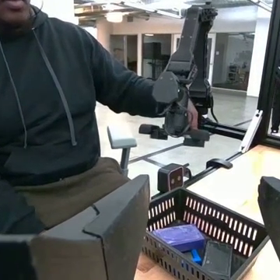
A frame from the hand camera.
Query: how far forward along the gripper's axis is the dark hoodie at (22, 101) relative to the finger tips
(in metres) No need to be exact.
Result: 0.34 m
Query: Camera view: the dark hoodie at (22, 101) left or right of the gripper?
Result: Left
